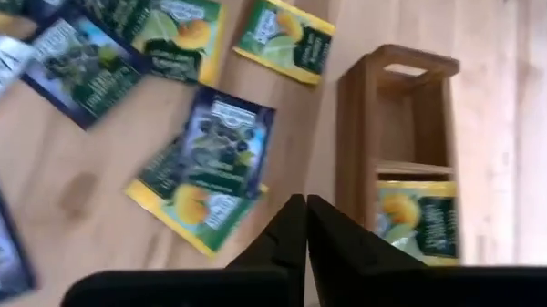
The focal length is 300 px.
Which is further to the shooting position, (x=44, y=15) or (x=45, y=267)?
(x=44, y=15)

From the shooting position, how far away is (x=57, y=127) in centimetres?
20.1

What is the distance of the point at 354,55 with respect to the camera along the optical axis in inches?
10.93

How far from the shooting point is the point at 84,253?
19.0cm

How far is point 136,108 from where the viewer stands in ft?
0.711

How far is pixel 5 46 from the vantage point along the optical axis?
19.7cm

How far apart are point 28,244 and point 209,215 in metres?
0.109

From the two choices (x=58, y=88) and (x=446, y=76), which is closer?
(x=58, y=88)

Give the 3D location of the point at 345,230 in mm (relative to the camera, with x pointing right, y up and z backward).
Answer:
(18, -19, -74)

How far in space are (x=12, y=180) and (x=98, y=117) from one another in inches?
2.48

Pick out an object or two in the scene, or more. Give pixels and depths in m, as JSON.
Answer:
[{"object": "tray", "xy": [399, 100], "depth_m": 0.269}]

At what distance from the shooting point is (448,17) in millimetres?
321

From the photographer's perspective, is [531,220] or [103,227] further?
[531,220]

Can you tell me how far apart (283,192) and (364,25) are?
184 mm

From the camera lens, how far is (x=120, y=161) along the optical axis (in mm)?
207

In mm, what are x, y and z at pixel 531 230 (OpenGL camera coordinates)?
(263, -79, -292)

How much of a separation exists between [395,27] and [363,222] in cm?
20.9

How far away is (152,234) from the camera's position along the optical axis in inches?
7.98
